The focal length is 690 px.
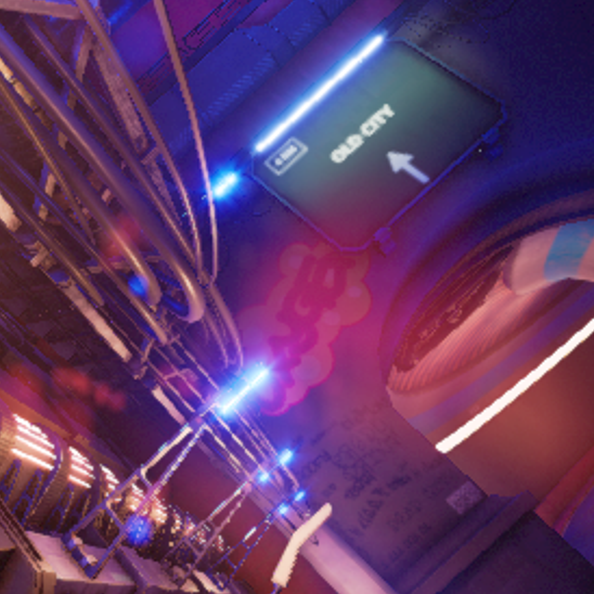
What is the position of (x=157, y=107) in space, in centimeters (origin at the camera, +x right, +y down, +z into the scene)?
(-640, -824, 3148)

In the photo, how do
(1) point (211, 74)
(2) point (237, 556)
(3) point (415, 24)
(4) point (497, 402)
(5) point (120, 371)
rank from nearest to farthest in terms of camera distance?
1. (5) point (120, 371)
2. (2) point (237, 556)
3. (3) point (415, 24)
4. (1) point (211, 74)
5. (4) point (497, 402)

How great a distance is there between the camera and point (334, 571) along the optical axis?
64.1 feet

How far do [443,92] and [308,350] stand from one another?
10.6 metres

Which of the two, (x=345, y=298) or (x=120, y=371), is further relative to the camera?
(x=345, y=298)

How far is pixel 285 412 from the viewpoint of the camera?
24032mm

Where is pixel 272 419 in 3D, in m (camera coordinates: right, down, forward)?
(-0.96, 4.30, 23.95)

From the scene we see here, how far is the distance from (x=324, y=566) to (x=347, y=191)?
1332cm

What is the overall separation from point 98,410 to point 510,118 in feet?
60.3

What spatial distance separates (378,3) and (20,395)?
26173mm

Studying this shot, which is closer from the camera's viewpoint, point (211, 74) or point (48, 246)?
point (48, 246)

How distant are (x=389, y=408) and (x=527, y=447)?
36.1 meters

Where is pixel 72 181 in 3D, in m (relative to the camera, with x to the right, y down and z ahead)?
(-2.32, -1.18, 7.02)

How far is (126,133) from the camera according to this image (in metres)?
8.89

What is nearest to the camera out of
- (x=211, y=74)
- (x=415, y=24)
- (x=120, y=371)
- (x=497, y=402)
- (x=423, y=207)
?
(x=120, y=371)

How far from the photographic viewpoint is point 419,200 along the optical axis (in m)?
26.5

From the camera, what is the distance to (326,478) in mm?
23060

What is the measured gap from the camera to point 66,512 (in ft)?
30.0

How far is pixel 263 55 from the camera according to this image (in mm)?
32114

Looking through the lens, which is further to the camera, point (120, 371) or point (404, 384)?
point (404, 384)

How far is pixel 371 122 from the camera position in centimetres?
2777

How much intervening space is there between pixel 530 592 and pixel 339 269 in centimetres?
1195

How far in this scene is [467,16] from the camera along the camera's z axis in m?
29.6
